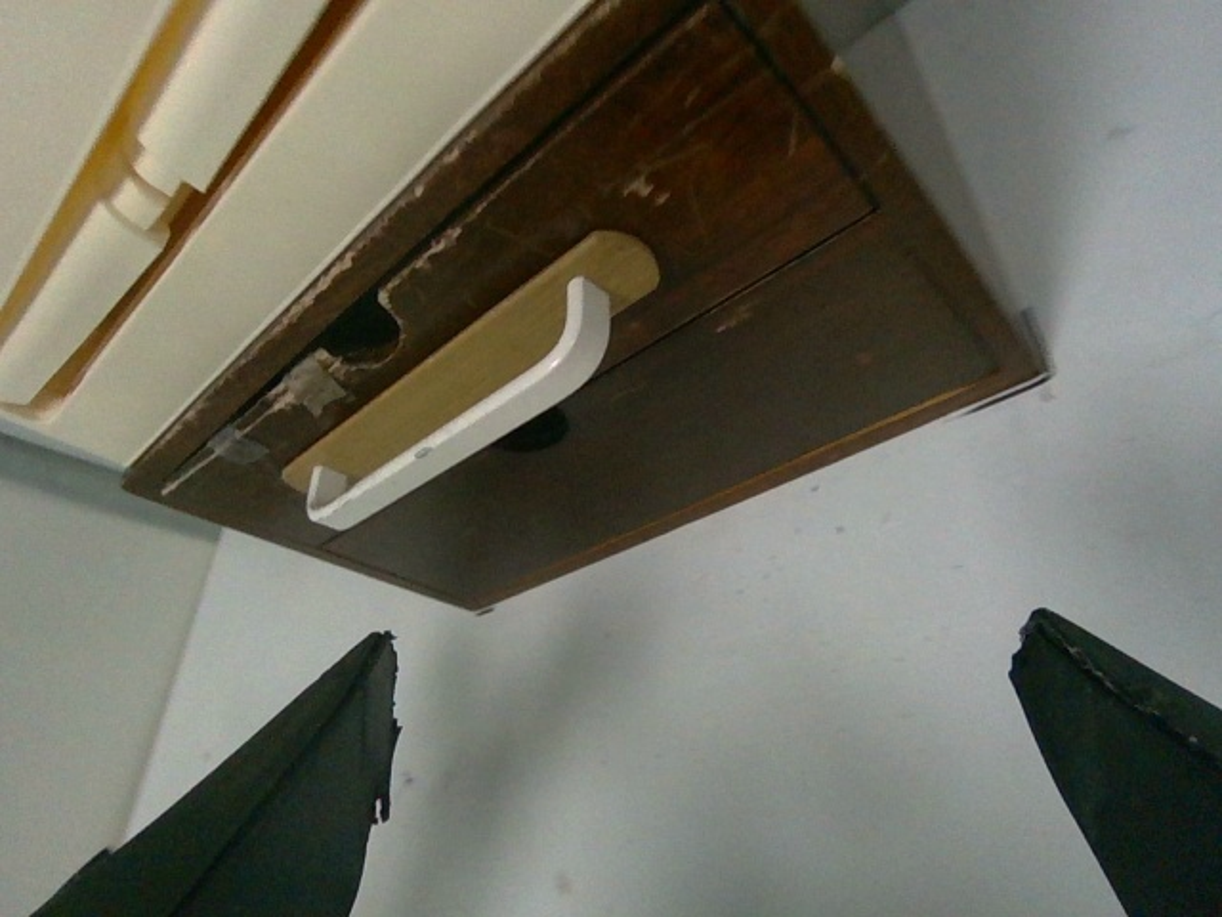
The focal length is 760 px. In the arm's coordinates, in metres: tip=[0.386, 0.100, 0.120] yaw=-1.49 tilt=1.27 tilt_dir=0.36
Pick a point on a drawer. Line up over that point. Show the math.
Drawer: at (816, 319)
Going straight down, the gripper lands at: (1101, 858)
Gap right in the picture ~ -0.009 m
Gap up in the picture ~ 0.152 m
Picture right, in the arm's axes = (cos(yaw), sin(yaw)) = (cos(-1.49), sin(-1.49)) = (0.081, -0.997)
Picture up, in the arm's axes = (-sin(yaw), cos(yaw)) = (0.997, 0.081)
Move = gap right * picture right + gap up * picture up = -0.009 * (0.081, -0.997) + 0.152 * (0.997, 0.081) = (0.151, 0.021) m
Target = tip + move = (0.386, 0.100) + (0.151, 0.021) = (0.537, 0.121) m
Distance to move = sqrt(0.151**2 + 0.021**2) = 0.152 m
Already lined up (within 0.02 m)? 0.152 >= 0.02, so no
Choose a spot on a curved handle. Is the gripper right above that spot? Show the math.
Curved handle: at (337, 505)
Going straight down, the gripper lands at: (1101, 858)
Gap right in the picture ~ -0.186 m
Gap up in the picture ~ 0.121 m
Picture right, in the arm's axes = (cos(yaw), sin(yaw)) = (cos(-1.49), sin(-1.49)) = (0.081, -0.997)
Picture up, in the arm's axes = (-sin(yaw), cos(yaw)) = (0.997, 0.081)
Move = gap right * picture right + gap up * picture up = -0.186 * (0.081, -0.997) + 0.121 * (0.997, 0.081) = (0.106, 0.195) m
Target = tip + move = (0.386, 0.100) + (0.106, 0.195) = (0.492, 0.295) m
Distance to move = sqrt(0.106**2 + 0.195**2) = 0.222 m
Lined up (within 0.02 m)? 0.222 >= 0.02, so no
